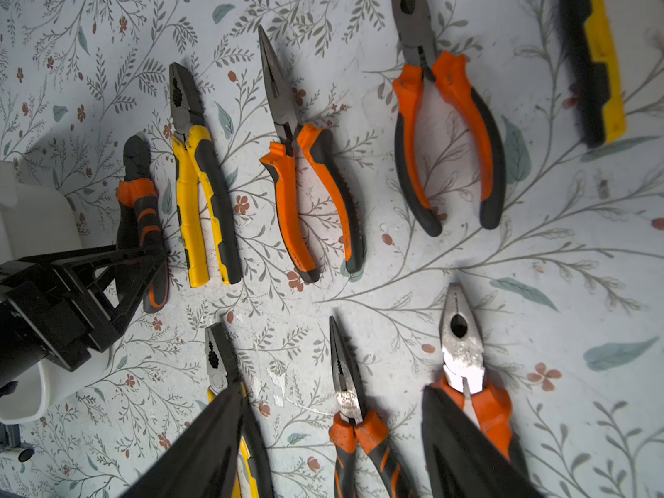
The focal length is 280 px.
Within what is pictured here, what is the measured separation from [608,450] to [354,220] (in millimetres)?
182

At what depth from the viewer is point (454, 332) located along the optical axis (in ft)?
0.537

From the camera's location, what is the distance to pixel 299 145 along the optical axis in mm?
204

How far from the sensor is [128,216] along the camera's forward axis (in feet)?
0.877

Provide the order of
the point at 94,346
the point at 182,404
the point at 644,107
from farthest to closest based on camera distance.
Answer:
the point at 182,404
the point at 94,346
the point at 644,107

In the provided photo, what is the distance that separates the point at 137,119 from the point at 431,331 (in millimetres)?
322

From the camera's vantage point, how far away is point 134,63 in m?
0.270

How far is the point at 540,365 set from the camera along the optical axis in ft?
0.521

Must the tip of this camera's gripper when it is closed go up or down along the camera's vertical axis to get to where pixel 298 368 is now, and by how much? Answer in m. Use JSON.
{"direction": "down", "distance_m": 0.041}

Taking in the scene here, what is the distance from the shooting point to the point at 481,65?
0.509 ft

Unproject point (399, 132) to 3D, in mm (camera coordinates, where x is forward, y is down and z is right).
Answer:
(162, -63, 39)

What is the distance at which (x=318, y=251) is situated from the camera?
0.210 meters

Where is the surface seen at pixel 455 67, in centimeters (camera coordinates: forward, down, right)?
(14.3, -8.8, 6.4)

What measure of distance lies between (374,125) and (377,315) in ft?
0.393

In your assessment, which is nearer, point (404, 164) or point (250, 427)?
point (404, 164)

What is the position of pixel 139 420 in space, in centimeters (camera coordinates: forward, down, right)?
(32.6, 18.4, -22.1)

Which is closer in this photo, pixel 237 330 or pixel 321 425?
pixel 321 425

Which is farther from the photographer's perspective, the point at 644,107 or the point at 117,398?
the point at 117,398

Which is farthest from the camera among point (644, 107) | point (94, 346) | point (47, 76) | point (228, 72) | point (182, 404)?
point (47, 76)

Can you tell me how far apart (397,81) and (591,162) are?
4.24 inches

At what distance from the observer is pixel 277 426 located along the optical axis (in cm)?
24.4

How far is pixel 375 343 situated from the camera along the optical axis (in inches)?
7.82

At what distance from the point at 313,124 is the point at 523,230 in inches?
5.86

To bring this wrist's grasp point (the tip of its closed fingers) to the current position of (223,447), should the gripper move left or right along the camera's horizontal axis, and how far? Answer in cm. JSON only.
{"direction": "left", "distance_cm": 3.0}

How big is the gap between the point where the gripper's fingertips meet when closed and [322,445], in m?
0.163

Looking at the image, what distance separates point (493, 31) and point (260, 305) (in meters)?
0.233

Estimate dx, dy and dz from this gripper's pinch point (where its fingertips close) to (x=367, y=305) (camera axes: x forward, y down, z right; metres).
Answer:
(0.102, -0.012, 0.024)
